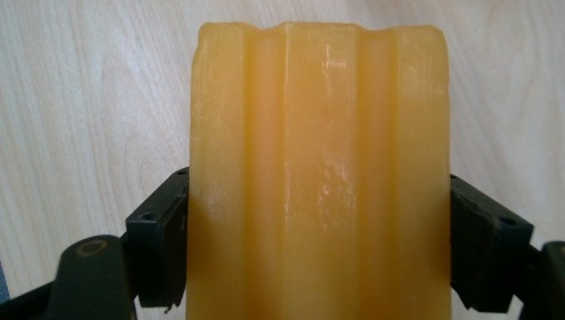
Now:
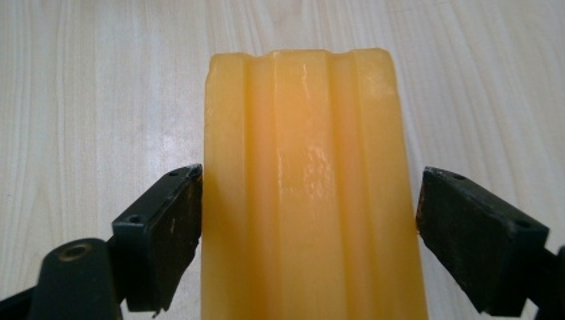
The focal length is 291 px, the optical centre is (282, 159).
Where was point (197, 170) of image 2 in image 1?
on the gripper
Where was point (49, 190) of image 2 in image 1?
out of view
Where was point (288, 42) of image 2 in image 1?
out of view
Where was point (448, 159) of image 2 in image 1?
out of view
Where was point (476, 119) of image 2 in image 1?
out of view
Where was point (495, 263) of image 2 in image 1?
on the gripper
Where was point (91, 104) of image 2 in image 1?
out of view
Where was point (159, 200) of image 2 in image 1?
on the gripper
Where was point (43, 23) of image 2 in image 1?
out of view
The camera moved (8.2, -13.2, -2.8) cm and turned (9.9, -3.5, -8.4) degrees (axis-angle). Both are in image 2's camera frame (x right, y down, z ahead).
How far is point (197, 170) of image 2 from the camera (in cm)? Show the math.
Same point in image 1: it moves with the camera, so can't triangulate
Depth by eye ≈ 9.0 cm
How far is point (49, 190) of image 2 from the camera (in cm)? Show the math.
Same point in image 1: out of view, so can't triangulate
Depth by eye ≈ 18.8 cm
